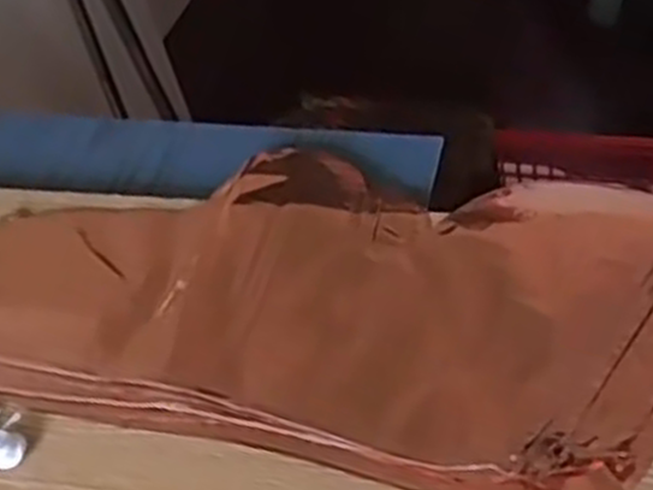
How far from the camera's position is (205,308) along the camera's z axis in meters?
0.543

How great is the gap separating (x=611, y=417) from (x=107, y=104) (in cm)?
98.9

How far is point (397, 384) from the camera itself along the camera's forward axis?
49.1 centimetres

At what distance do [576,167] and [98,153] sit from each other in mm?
518

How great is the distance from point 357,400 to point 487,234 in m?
0.138

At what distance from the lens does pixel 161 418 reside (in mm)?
506

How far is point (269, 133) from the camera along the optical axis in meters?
0.672

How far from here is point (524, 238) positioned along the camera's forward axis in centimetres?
55.2

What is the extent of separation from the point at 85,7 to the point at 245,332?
84.7cm

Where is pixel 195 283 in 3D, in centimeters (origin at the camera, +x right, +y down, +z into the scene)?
(-7.5, 2.3, 55.7)

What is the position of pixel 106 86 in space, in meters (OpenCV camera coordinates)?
(-0.290, -0.212, 1.300)

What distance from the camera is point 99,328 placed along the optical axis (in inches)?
21.78

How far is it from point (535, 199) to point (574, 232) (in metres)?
0.038

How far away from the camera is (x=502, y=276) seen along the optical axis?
53.3 centimetres

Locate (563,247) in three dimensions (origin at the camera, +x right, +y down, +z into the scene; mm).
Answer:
(140, 1, 542)

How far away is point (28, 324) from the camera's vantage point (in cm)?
56.4

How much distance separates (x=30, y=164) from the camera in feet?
2.218
